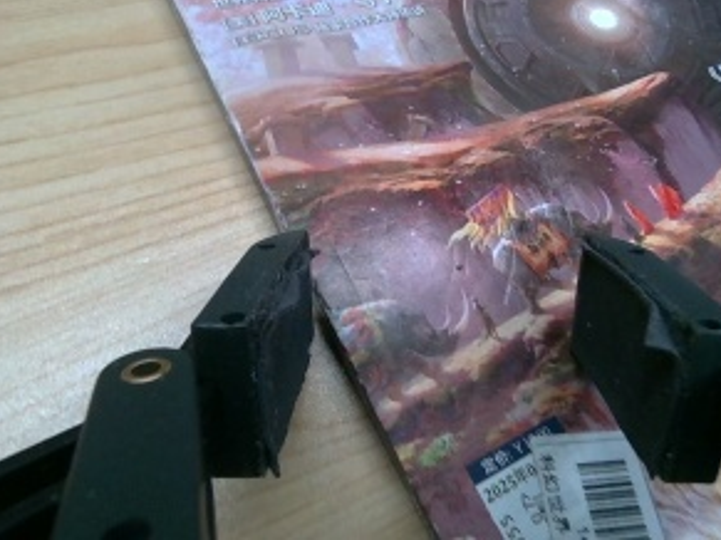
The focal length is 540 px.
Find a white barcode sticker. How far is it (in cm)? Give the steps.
Position in the image: (590, 469)
Edges: (543, 486), (647, 486)
Apparent size = 647 - 543 = 104 px
Physical size ≈ 1.7 cm
Distance from the camera = focal length · physical size / apparent size = 540 · 1.7 / 104 = 8.8 cm
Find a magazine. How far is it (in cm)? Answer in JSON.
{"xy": [501, 100], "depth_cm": 14.3}
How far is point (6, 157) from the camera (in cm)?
12.1
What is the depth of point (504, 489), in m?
0.08
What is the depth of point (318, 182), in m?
0.11
